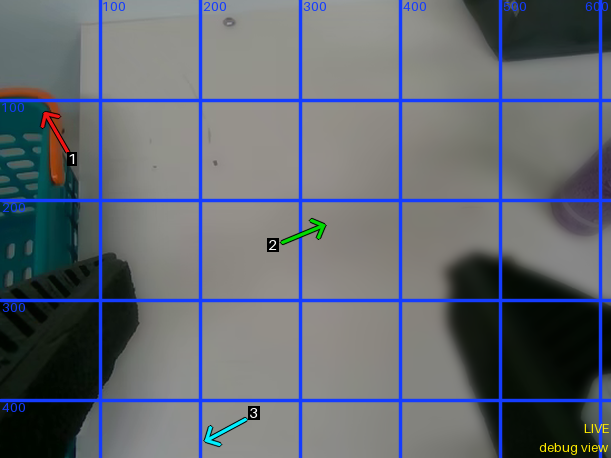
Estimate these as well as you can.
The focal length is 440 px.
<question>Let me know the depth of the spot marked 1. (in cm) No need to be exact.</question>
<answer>Approximately 38 cm.</answer>
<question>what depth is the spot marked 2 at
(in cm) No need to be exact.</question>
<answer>Approximately 40 cm.</answer>
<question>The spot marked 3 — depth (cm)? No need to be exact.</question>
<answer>Approximately 32 cm.</answer>
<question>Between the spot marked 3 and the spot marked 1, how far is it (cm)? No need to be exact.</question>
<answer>Approximately 30 cm.</answer>
